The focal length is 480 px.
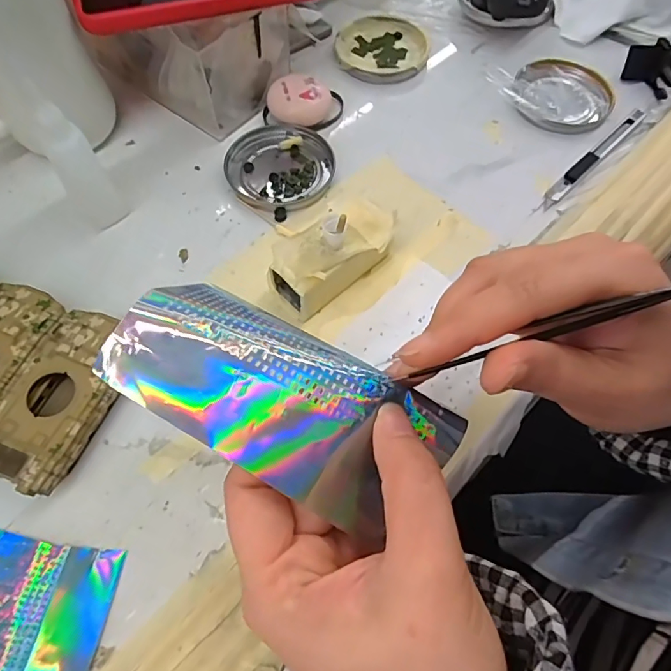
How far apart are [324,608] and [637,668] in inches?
5.68

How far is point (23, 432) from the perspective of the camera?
241mm

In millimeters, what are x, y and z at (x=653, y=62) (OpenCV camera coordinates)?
(265, -227, 396)

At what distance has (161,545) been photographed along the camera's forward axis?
0.788ft

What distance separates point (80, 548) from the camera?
24.1 centimetres

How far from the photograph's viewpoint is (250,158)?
36.0 centimetres

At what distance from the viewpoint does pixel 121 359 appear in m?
0.147

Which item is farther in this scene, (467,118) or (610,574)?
(467,118)

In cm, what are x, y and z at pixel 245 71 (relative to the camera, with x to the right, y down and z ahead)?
(-6.7, -19.7, 35.4)

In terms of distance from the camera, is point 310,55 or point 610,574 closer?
point 610,574

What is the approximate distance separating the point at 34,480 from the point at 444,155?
0.340 metres

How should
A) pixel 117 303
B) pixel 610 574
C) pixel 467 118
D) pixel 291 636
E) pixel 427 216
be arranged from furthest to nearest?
pixel 467 118 > pixel 427 216 > pixel 117 303 > pixel 610 574 > pixel 291 636

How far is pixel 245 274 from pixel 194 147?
12.5cm

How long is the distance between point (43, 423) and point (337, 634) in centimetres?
18.8

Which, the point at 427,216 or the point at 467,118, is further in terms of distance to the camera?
the point at 467,118

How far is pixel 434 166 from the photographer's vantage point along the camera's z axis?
0.363 m

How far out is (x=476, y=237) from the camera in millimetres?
330

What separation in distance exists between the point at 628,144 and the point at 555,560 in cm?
31.2

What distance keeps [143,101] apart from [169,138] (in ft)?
0.170

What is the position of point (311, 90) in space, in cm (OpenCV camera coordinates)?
(-1.8, -18.6, 36.2)

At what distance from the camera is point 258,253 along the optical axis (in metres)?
0.322

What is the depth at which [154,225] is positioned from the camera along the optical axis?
33.1 centimetres

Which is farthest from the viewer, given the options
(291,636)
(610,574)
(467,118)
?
(467,118)
